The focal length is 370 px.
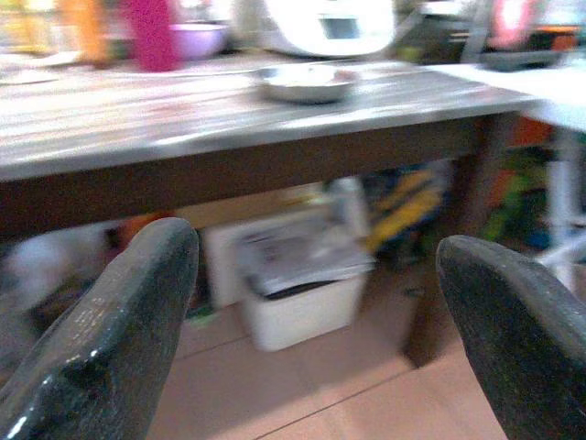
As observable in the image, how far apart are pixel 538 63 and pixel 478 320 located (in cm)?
100.6

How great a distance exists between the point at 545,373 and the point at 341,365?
3.160 feet

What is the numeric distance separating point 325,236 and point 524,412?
0.964m

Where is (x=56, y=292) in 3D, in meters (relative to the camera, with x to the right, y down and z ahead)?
(-0.593, 0.184, 0.899)

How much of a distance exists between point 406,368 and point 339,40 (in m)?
0.823

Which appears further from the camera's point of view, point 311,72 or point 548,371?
point 311,72

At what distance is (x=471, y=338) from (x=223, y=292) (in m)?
1.079

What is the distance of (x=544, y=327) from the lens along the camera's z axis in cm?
6.2

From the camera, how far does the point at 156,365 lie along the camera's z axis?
0.073 meters

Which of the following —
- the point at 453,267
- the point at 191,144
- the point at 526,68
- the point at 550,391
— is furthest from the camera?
the point at 526,68

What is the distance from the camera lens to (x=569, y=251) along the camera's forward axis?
85.7 cm

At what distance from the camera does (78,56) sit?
0.807 meters

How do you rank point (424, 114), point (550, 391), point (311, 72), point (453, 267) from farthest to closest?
point (311, 72), point (424, 114), point (453, 267), point (550, 391)

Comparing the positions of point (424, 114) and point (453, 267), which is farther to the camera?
point (424, 114)

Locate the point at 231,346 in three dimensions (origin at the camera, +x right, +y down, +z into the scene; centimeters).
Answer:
(-18.0, 34.3, 98.5)

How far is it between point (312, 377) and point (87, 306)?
0.945 metres

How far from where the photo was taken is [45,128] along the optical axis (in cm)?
42.7

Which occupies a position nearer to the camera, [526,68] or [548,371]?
[548,371]

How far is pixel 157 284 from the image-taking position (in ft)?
0.235

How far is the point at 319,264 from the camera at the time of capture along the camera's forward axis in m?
0.935

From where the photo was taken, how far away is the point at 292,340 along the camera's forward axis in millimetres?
1015

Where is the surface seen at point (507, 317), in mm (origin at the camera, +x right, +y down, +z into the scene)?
(40, 19, 72)

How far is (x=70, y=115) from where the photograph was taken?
0.473m
